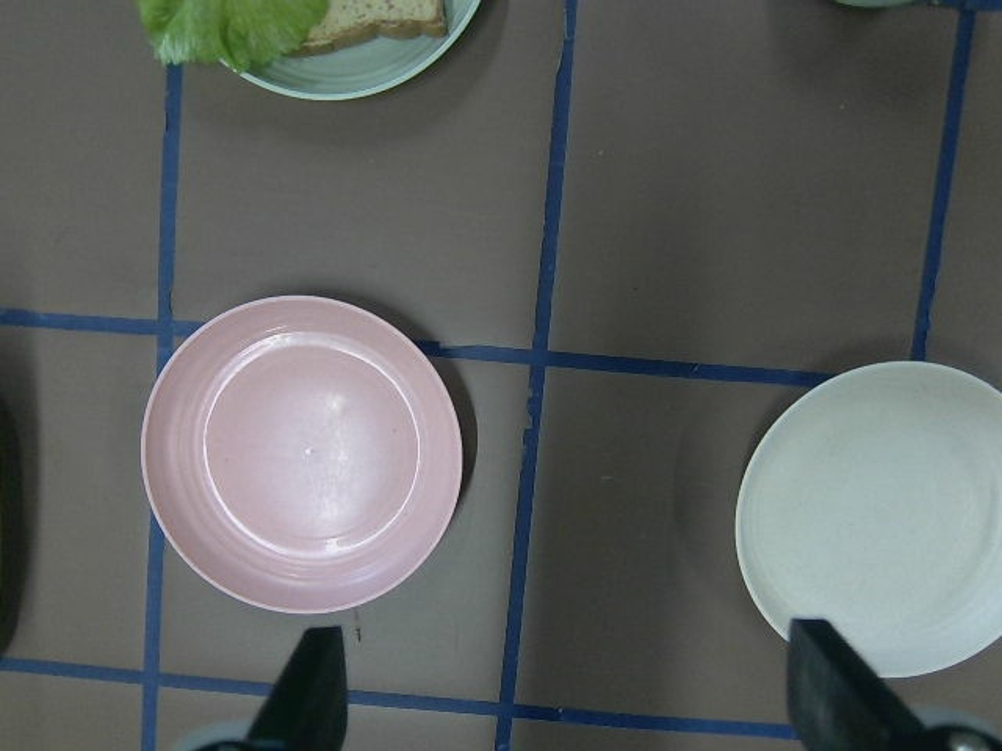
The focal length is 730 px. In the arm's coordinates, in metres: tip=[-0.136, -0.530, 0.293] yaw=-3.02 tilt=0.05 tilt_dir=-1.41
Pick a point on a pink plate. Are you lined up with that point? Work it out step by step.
Pink plate: pixel (304, 446)
Spot straight below the gripper: (529, 434)
Gap right in the image ≈ -0.148 m
Gap up in the image ≈ -0.004 m
Image right, in the arm's axes = (cos(yaw), sin(yaw)) = (cos(-3.02), sin(-3.02)) = (-0.993, -0.121)
Image up, in the arm's axes = (-sin(yaw), cos(yaw)) = (0.121, -0.993)
Move = gap right × image right + gap up × image up = -0.148 × (-0.993, -0.121) + (-0.004) × (0.121, -0.993) = (0.146, 0.022) m
New position = tip + move = (-0.136, -0.530) + (0.146, 0.022) = (0.010, -0.508) m
Distance to move = √(0.146² + 0.022²) = 0.148 m
Lined up (within 0.02 m)? 0.148 ≥ 0.02, so no
